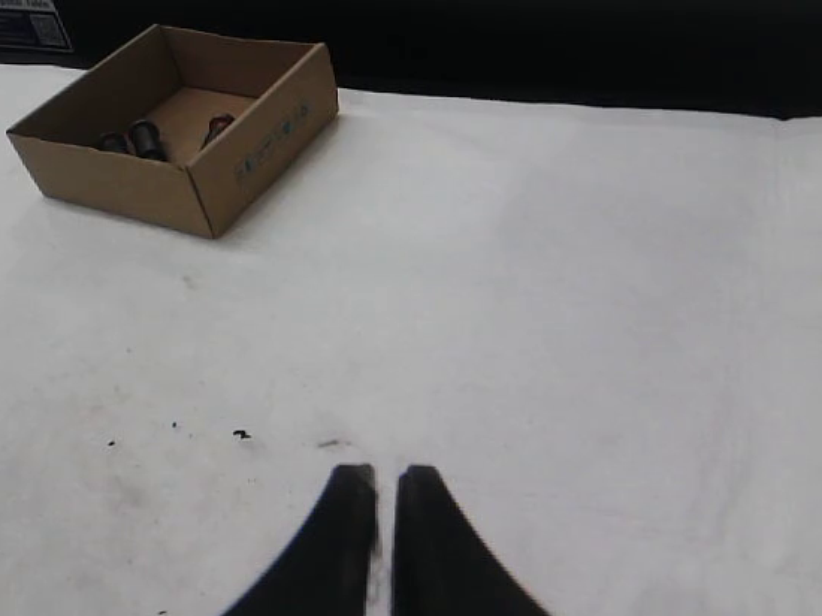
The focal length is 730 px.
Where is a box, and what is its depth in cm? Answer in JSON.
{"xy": [123, 178], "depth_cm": 44.3}
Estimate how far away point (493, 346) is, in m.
0.355
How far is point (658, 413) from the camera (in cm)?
31.5
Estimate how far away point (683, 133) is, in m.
0.445
